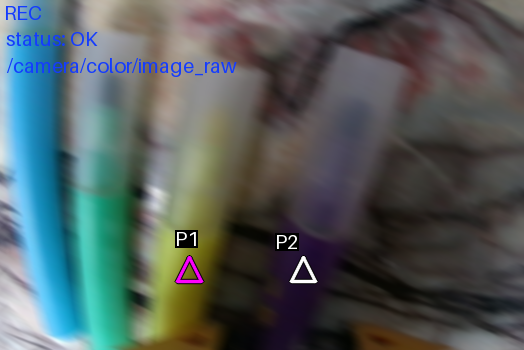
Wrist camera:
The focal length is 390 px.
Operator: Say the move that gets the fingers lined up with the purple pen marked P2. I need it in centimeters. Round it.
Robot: 0 centimeters right; 2 centimeters up
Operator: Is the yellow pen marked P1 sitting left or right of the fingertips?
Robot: left
